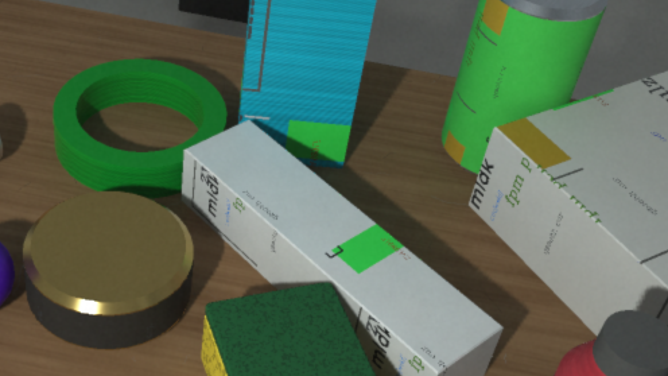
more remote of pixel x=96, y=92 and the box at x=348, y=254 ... pixel x=96, y=92
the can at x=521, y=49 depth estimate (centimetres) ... 56.6
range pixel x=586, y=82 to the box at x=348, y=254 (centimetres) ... 176.7
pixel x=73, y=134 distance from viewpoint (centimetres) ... 57.3
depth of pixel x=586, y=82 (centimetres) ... 218.5
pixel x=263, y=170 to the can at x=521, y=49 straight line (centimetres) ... 15.4
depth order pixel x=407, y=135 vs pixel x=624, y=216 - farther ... pixel x=407, y=135
